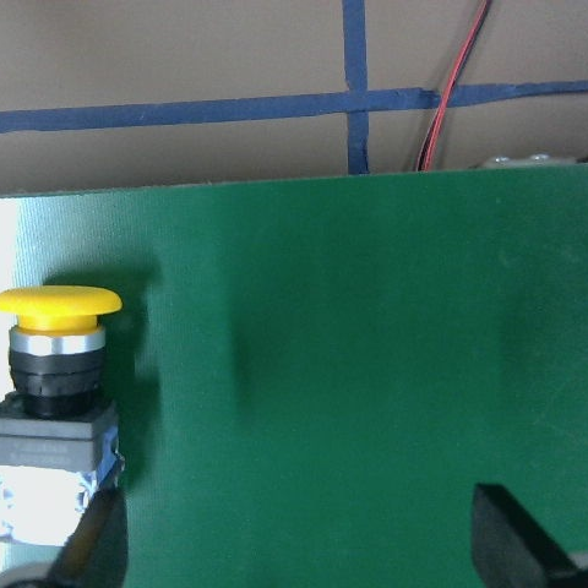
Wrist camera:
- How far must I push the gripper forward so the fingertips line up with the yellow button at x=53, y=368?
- Still 2.2 cm.
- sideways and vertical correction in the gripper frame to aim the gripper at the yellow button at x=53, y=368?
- Move 7.5 cm to the left and 3.2 cm up.
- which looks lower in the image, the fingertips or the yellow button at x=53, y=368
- In the image, the fingertips appear lower than the yellow button at x=53, y=368.
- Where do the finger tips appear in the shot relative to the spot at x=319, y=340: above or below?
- The finger tips appear below the spot at x=319, y=340 in the shot.
